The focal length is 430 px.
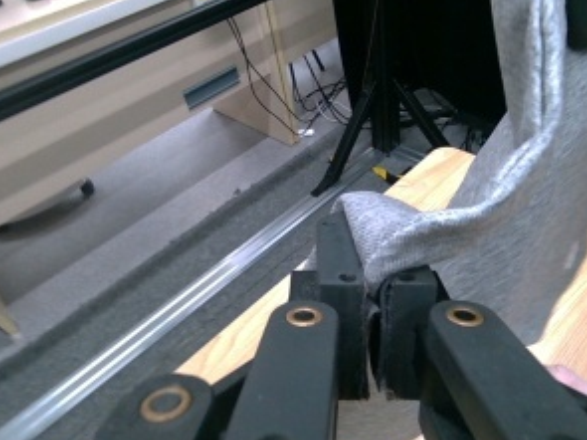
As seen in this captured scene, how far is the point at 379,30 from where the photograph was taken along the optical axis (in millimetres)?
1289

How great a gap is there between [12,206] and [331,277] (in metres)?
1.323

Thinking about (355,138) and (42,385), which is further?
(355,138)

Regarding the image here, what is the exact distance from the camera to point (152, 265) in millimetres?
1405

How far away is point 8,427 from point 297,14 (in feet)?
4.916

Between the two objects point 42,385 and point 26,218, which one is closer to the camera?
point 42,385

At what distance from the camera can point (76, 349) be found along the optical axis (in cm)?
123.0

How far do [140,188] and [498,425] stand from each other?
5.882 ft

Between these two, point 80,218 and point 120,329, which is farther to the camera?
point 80,218

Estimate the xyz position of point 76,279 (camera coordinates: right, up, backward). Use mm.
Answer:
(-698, -193, -1423)

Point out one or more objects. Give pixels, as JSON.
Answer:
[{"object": "grey cap", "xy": [500, 214]}]

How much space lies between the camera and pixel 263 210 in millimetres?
1507

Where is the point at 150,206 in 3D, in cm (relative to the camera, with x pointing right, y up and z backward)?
(-53.0, 5.1, -163.2)

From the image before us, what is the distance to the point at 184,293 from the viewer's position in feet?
4.258

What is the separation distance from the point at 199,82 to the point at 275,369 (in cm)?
142.7

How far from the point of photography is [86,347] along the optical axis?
1.227 m

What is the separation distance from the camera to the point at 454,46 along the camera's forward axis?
4.568 ft

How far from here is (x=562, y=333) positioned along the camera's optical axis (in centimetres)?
39.9
